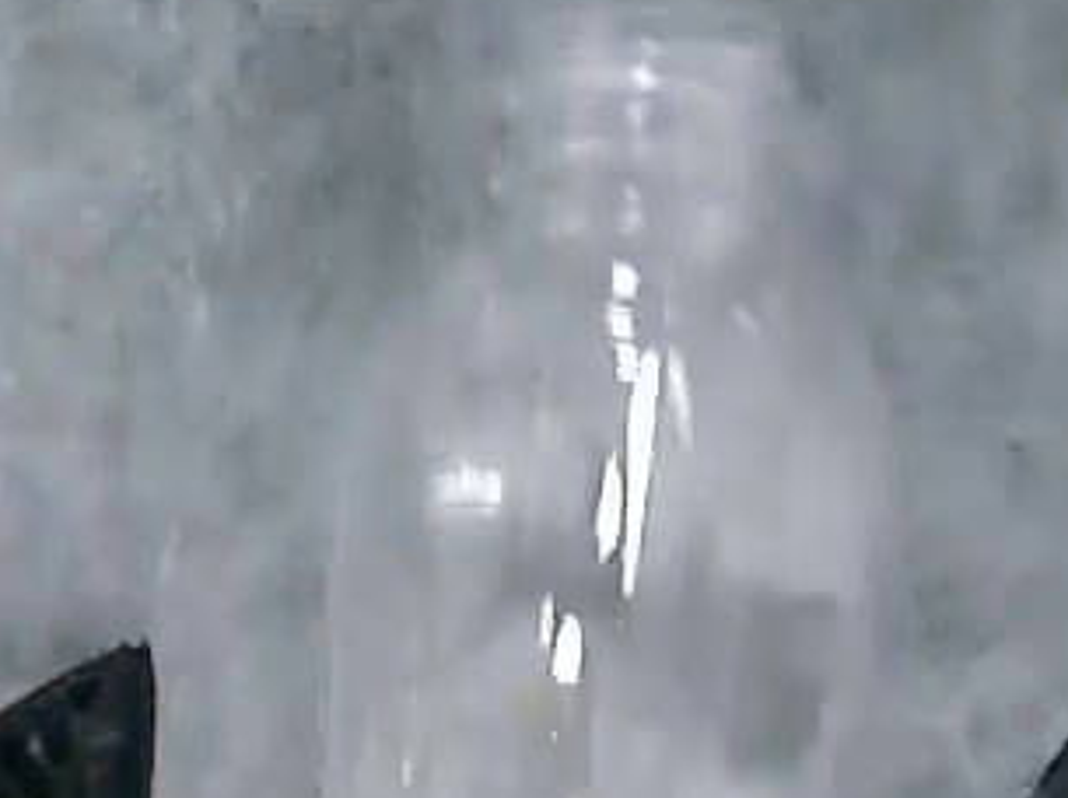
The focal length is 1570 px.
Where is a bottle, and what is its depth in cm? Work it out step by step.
Location: (614, 442)
Endpoints: (332, 624), (858, 676)
Apparent size = √((858 - 332)² + (676 - 624)²) = 529 px
True size ≈ 5.1 cm
Depth = focal length × true size / apparent size = 1570 × 5.1 / 529 = 15.1 cm
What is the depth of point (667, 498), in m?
0.14
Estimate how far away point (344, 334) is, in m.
0.14
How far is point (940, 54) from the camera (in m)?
0.13
